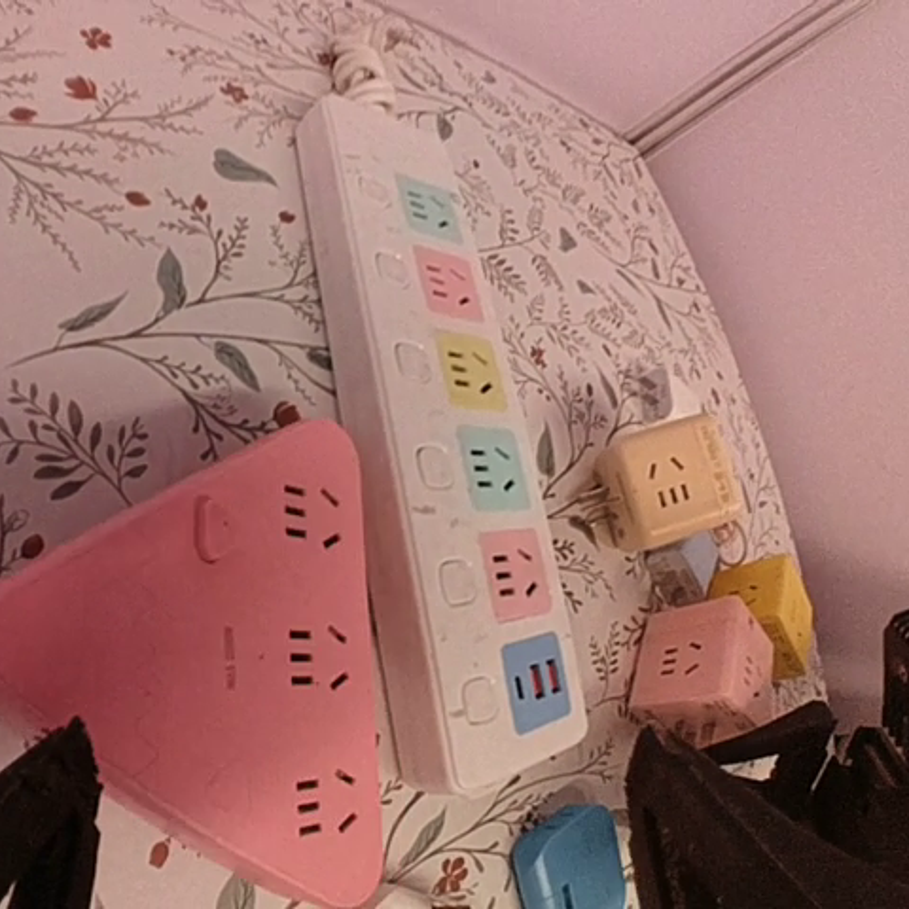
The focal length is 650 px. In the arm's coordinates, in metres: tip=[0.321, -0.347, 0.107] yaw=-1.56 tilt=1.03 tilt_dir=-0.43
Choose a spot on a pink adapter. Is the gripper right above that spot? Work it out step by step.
Pink adapter: at (201, 625)
Going straight down, the gripper lands at: (210, 754)
Offset right in the picture: about -0.005 m
Offset up in the picture: about 0.031 m
Picture right, in the arm's axes = (cos(yaw), sin(yaw)) = (cos(-1.56), sin(-1.56)) = (0.011, -1.000)
Picture up, in the arm's axes = (-sin(yaw), cos(yaw)) = (1.000, 0.011)
Move = offset right * picture right + offset up * picture up = -0.005 * (0.011, -1.000) + 0.031 * (1.000, 0.011) = (0.031, 0.005) m
Goal = tip + move = (0.321, -0.347) + (0.031, 0.005) = (0.352, -0.342) m
Distance to move = sqrt(0.031^2 + 0.005^2) = 0.031 m
Lined up (within 0.02 m)? 0.031 >= 0.02, so no
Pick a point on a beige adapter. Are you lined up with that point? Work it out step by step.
Beige adapter: at (667, 478)
Going straight down, the gripper lands at: (210, 754)
Offset right in the picture: about 0.210 m
Offset up in the picture: about 0.116 m
Picture right, in the arm's axes = (cos(yaw), sin(yaw)) = (cos(-1.56), sin(-1.56)) = (0.011, -1.000)
Picture up, in the arm's axes = (-sin(yaw), cos(yaw)) = (1.000, 0.011)
Move = offset right * picture right + offset up * picture up = 0.210 * (0.011, -1.000) + 0.116 * (1.000, 0.011) = (0.118, -0.209) m
Goal = tip + move = (0.321, -0.347) + (0.118, -0.209) = (0.439, -0.556) m
Distance to move = sqrt(0.118^2 + (-0.209)^2) = 0.240 m
Lined up (within 0.02 m)? 0.240 >= 0.02, so no
